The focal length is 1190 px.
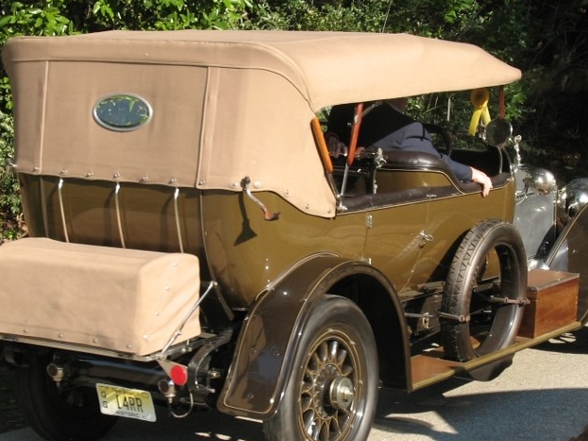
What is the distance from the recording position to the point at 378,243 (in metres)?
6.34

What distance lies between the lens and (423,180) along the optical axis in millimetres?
6771

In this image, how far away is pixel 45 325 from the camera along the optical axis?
5.49 m

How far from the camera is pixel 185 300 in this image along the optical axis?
215 inches

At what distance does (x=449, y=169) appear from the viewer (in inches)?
271

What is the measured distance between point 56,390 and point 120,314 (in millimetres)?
1198

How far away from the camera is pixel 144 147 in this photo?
567 cm

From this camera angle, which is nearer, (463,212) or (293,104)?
(293,104)

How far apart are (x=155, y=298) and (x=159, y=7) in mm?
5559

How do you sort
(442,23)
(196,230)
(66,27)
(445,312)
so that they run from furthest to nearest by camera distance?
(442,23) → (66,27) → (445,312) → (196,230)

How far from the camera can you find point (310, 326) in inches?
217

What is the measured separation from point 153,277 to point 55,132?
1.13m

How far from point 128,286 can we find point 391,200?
5.77 ft

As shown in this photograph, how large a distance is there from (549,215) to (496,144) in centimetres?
109

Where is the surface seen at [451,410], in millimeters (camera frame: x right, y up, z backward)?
(938, -1129, -7064)

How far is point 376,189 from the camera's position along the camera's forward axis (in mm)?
6808

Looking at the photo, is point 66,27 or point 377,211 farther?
point 66,27

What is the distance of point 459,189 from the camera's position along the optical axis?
692cm

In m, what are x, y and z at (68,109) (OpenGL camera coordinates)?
(-1.13, 0.56, -5.94)

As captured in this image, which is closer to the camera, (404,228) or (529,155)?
(404,228)

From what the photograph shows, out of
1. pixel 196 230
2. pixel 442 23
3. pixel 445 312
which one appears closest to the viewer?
pixel 196 230

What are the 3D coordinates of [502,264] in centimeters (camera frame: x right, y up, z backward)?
(125, -27, -714)

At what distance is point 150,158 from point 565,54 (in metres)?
11.6
